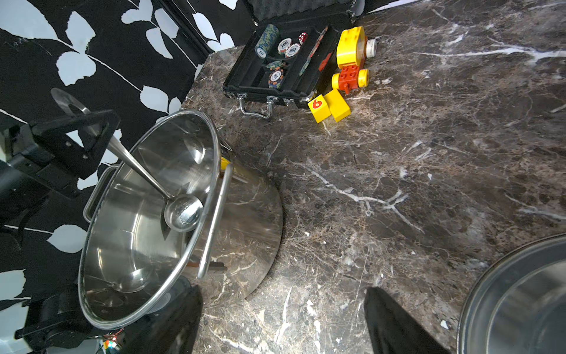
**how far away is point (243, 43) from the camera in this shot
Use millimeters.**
It's roughly 664 mm from the lens.

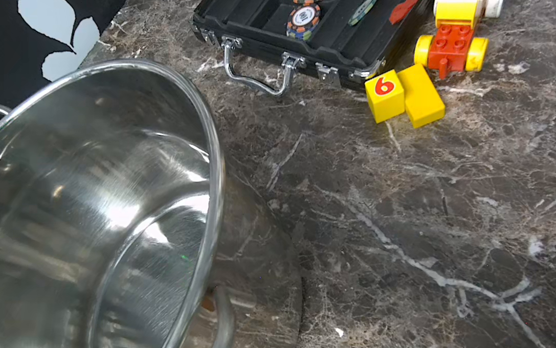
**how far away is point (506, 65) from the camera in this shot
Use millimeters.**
It's roughly 341 mm from the lens.

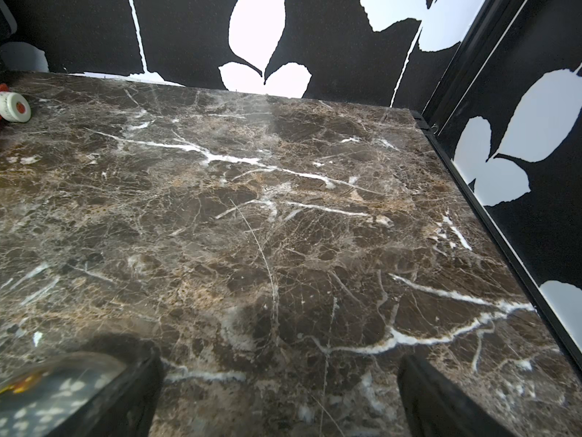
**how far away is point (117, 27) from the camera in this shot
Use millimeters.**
It's roughly 315 mm from the lens.

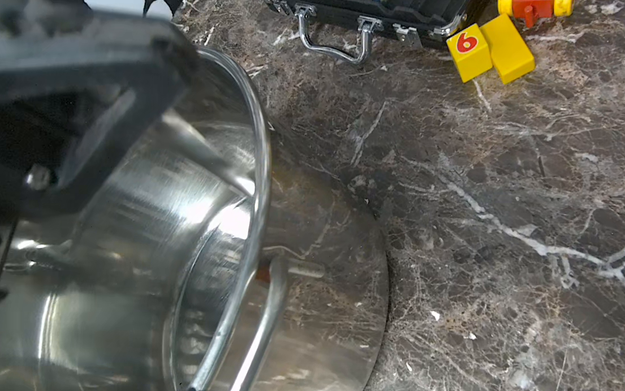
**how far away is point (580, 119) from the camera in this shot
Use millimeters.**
It's roughly 262 mm from the lens.

